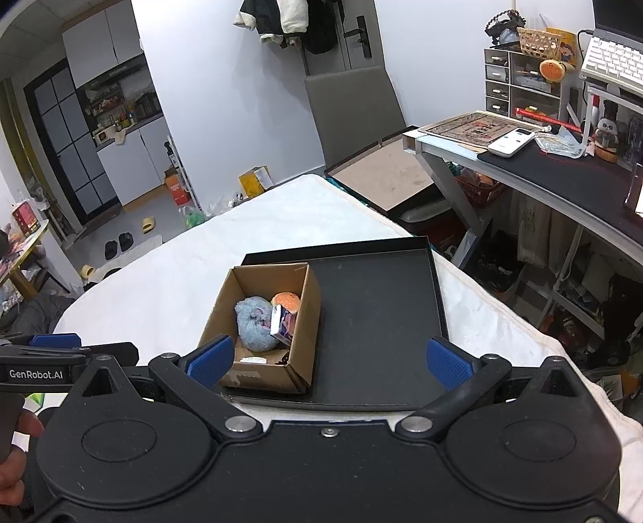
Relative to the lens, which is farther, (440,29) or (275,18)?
(275,18)

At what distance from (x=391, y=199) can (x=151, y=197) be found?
2.555 m

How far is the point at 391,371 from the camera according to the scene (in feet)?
1.372

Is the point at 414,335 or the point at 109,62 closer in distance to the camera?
the point at 414,335

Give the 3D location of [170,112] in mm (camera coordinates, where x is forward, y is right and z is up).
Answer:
(1329, -854, 838)

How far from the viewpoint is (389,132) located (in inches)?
41.36

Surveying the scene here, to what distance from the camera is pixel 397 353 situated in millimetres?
438

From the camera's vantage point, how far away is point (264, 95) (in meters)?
1.529

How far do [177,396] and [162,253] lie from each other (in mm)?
872

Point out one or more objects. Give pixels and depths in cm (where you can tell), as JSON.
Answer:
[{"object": "small upright carton", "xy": [281, 326], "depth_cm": 42.7}, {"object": "open cardboard box", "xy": [307, 297], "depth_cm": 44.5}, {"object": "orange burger-shaped soft toy", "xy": [286, 301]}, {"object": "shallow black tray", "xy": [377, 314], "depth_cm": 49.8}, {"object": "desk", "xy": [562, 177], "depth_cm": 33.2}, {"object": "grey-blue plush toy", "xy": [253, 322], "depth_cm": 45.4}]

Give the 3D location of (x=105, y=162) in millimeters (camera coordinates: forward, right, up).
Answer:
(2099, -2044, 953)

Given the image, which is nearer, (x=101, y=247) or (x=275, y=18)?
(x=275, y=18)

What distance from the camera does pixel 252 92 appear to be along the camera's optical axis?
1.486 metres

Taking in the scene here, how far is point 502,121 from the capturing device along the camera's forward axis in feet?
1.766

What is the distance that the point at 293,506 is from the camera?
0.124 ft

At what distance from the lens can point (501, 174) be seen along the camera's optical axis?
384 mm

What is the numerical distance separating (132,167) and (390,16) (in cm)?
250.4

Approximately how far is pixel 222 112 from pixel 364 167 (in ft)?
3.479
